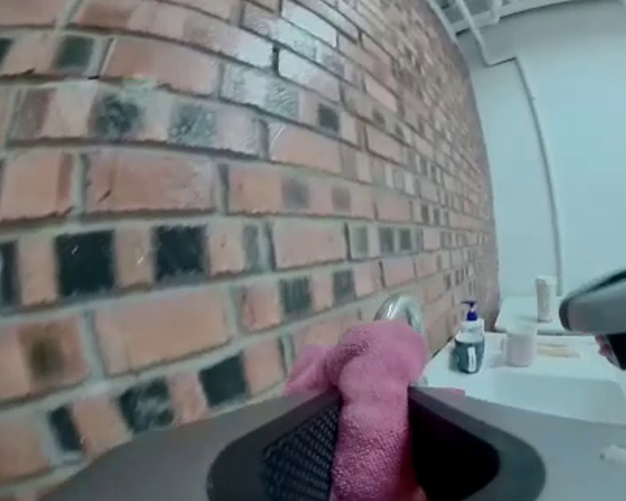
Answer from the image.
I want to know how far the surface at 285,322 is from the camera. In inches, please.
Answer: About 10.2 inches.
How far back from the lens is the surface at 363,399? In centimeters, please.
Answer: About 8.7 centimeters.
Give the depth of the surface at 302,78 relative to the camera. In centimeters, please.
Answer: About 30.2 centimeters.
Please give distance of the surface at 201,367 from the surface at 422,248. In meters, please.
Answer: About 0.470 meters.
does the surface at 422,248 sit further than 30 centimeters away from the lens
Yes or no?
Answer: Yes.
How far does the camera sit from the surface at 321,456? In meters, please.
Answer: About 0.077 meters.
